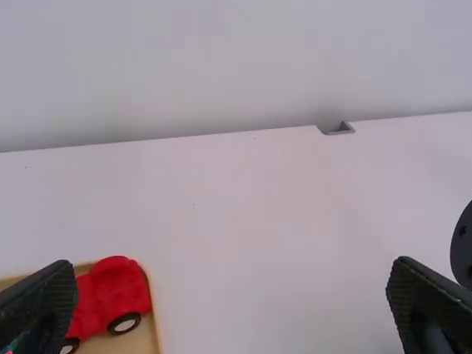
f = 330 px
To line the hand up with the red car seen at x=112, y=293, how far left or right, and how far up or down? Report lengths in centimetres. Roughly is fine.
Left by 10 cm and down by 15 cm.

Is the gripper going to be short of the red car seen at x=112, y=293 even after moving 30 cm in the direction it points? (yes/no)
No.

